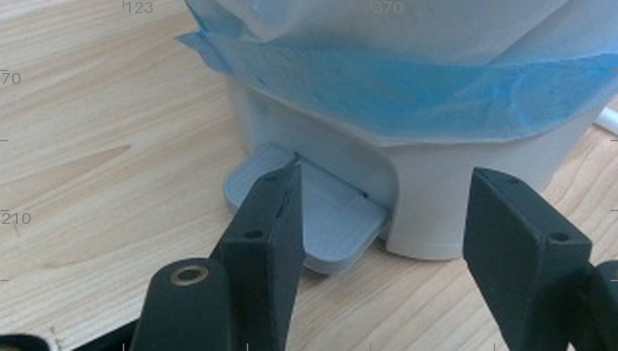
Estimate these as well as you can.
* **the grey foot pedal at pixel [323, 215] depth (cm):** 18.1
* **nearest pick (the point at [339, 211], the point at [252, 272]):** point at [252, 272]
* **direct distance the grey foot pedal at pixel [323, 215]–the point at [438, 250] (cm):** 5.6
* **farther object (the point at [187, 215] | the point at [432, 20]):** point at [187, 215]
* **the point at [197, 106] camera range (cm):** 26.5
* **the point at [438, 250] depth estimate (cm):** 18.9
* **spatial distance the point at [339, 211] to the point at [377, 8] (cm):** 9.4
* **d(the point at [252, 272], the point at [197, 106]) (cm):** 20.6
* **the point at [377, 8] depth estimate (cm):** 10.7
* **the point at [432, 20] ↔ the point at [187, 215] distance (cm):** 15.5
